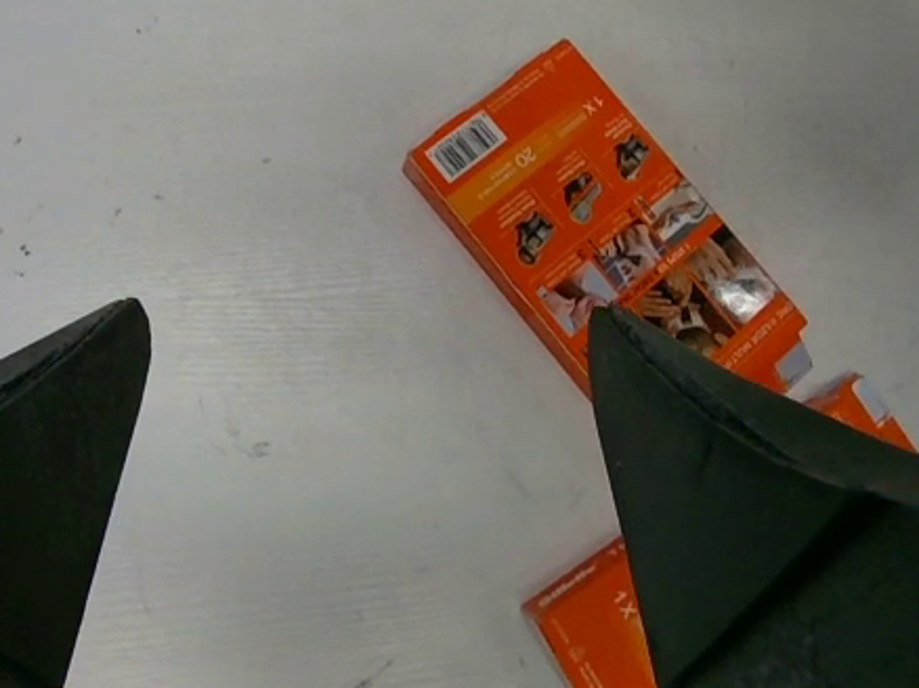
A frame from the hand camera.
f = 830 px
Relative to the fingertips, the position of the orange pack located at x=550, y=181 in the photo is higher.
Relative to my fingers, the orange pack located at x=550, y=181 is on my right.
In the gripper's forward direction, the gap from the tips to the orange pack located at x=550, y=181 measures 171 mm.
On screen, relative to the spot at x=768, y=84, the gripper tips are lower.
